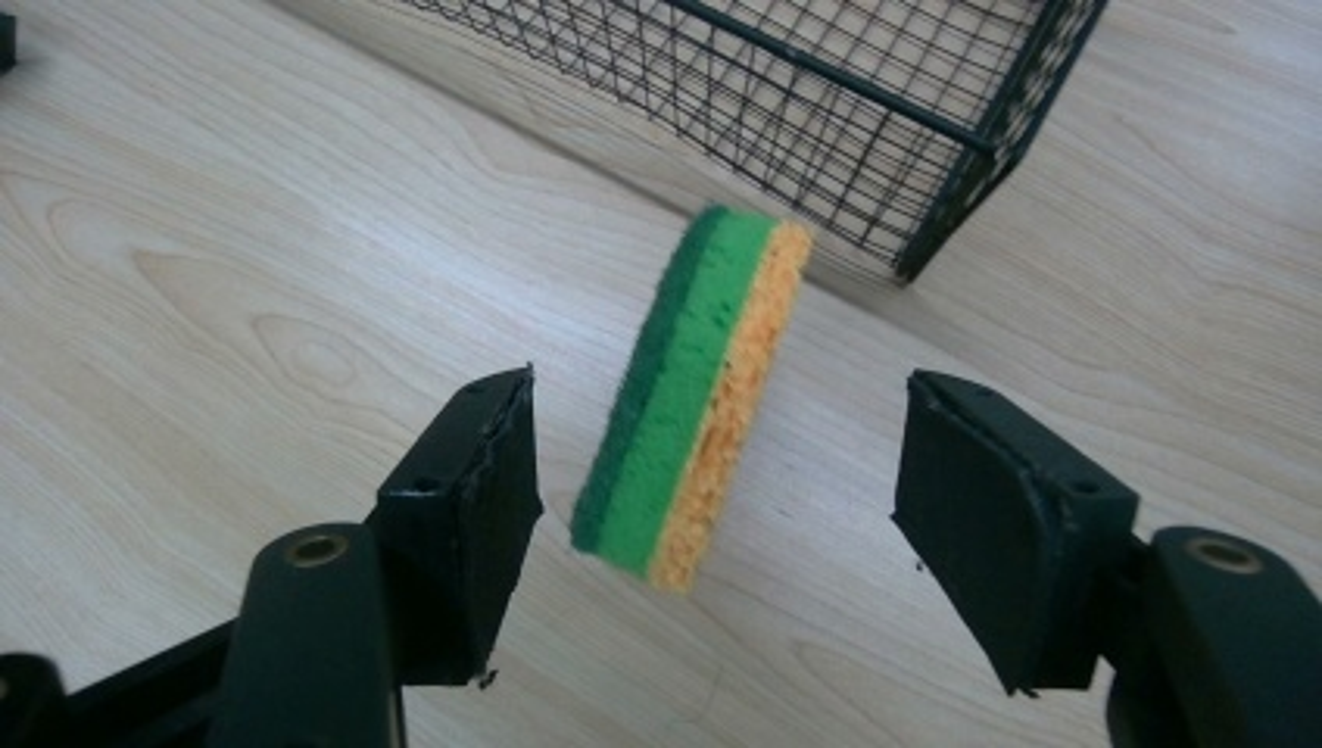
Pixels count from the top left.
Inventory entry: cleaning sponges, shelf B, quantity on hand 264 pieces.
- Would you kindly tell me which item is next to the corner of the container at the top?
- The sponge is next to the corner of the wire mesh basket.
- Please estimate the real-world length of the upright green-and-yellow sponge at pixel [696, 400], taking its longest visible dimension. Reply in plain English.
- From one end to the other, the upright green-and-yellow sponge at pixel [696, 400] is roughly 76 mm.
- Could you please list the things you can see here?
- I can see a sponge, a dark wire mesh basket, two black gripper fingers, a pale wood-grain surface and a small part of a dark object at the left edge.
- Tell me the width of the upright green-and-yellow sponge at pixel [696, 400] in the real world. Reply in plain English.
- The width across the upright green-and-yellow sponge at pixel [696, 400] works out to 25 mm.
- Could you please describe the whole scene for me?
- A layered green and orange-yellow sponge rests on a pale wood-grain surface, between the two black fingers of an open gripper. Part of a dark wire mesh basket is visible at the top of the view. A small piece of something dark also shows at the upper left edge.
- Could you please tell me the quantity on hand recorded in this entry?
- The recorded quantity on hand is 264 pieces.
